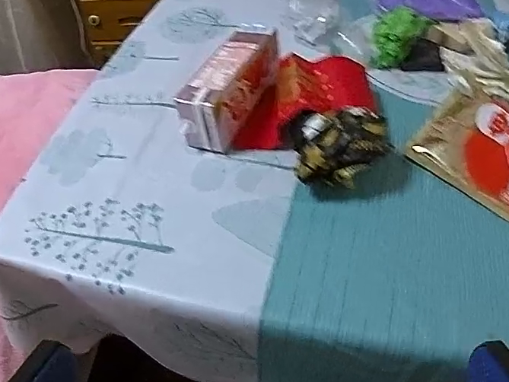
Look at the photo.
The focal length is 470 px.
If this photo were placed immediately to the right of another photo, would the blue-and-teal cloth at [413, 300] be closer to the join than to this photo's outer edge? No.
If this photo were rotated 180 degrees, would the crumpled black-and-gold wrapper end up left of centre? Yes.
